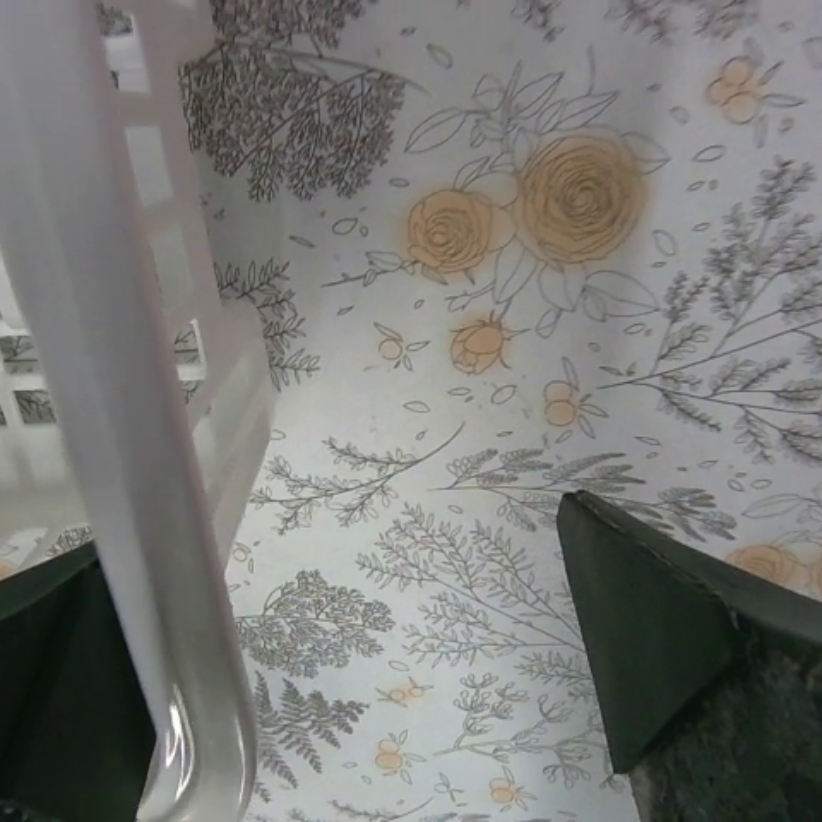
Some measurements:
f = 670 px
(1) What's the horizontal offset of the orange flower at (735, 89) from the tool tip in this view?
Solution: 4.0 inches right
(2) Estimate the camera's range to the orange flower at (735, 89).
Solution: 7.6 inches
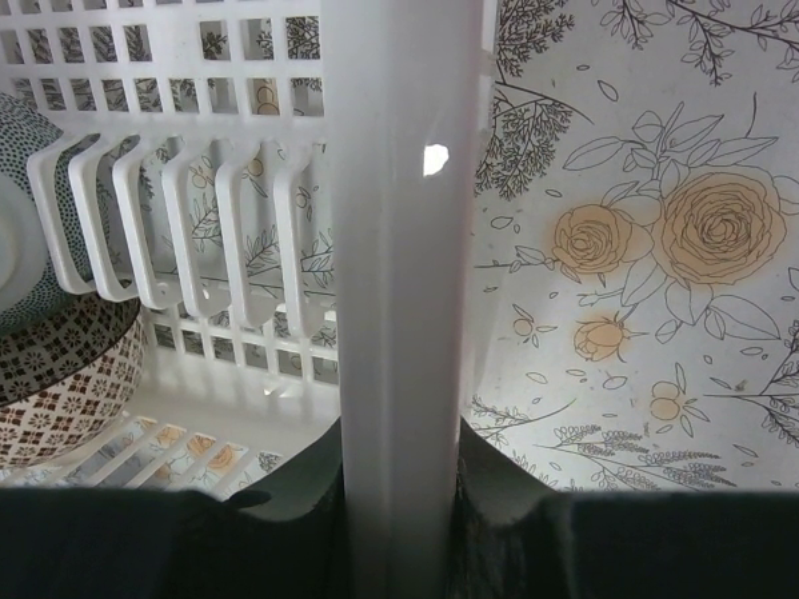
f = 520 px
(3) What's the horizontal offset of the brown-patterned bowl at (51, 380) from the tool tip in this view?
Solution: 5.6 inches left
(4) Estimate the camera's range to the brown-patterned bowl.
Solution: 8.2 inches
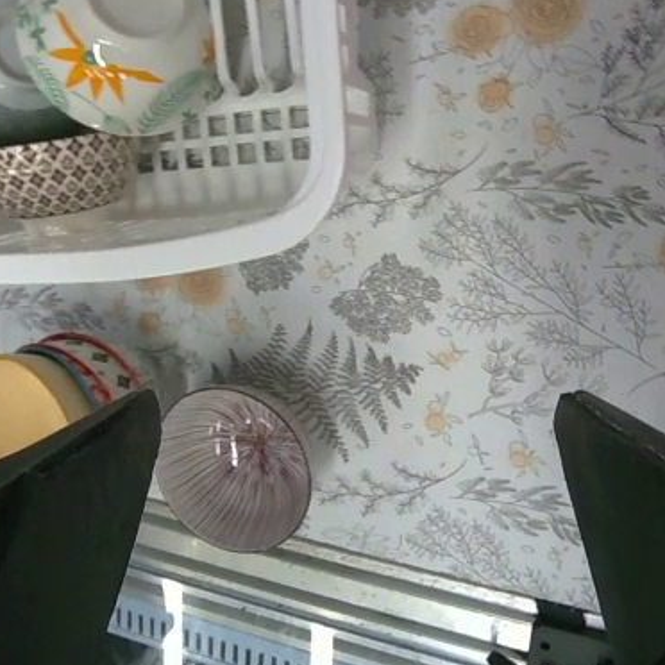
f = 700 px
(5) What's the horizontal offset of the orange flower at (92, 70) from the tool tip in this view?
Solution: 5.7 inches left
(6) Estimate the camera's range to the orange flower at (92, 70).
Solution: 14.9 inches
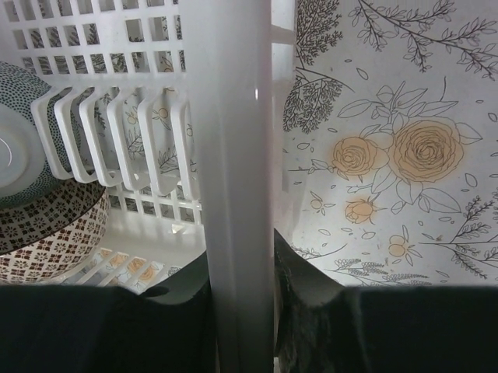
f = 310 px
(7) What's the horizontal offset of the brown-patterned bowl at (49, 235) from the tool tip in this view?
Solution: 5.4 inches left
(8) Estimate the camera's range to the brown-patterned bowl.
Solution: 8.2 inches
